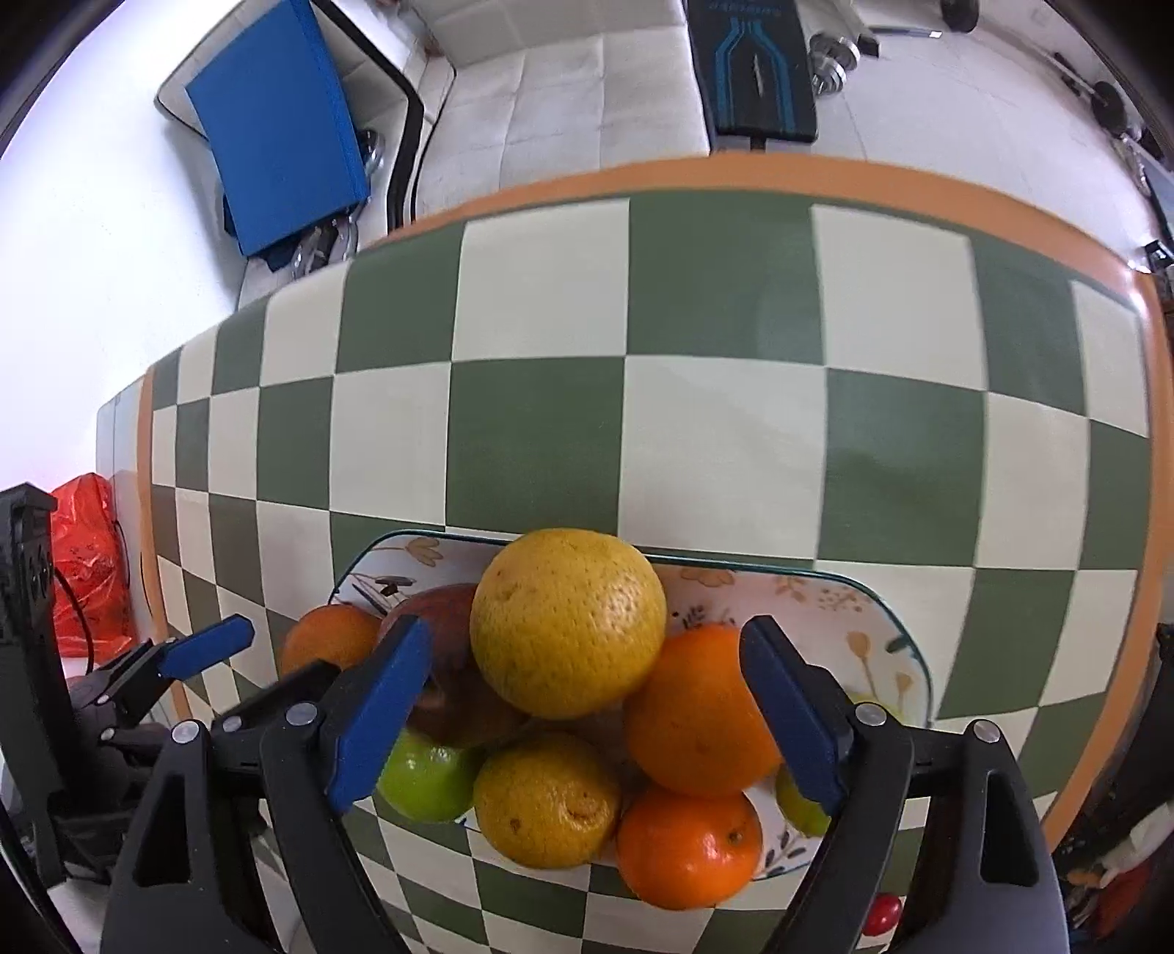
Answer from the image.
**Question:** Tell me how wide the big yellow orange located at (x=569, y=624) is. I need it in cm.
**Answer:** ~5.5 cm

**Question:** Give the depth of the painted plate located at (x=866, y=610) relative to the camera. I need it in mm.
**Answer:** ~133 mm

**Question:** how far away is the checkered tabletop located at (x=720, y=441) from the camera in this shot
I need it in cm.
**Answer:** ~16.9 cm

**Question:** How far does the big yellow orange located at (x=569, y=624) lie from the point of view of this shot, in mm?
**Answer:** ~111 mm

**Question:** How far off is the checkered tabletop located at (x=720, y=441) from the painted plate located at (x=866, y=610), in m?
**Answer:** ~0.085 m

